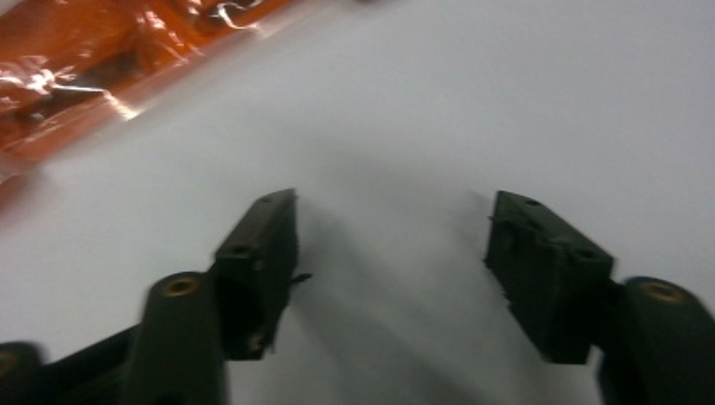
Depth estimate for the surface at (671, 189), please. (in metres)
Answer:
approx. 0.133 metres
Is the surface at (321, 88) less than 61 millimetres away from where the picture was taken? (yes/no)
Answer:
no
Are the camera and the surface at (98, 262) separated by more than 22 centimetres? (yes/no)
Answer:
no
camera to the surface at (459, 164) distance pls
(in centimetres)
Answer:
approx. 13.6 centimetres
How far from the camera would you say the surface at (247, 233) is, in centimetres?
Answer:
approx. 7.6 centimetres
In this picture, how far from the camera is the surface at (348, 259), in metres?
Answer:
approx. 0.121 metres
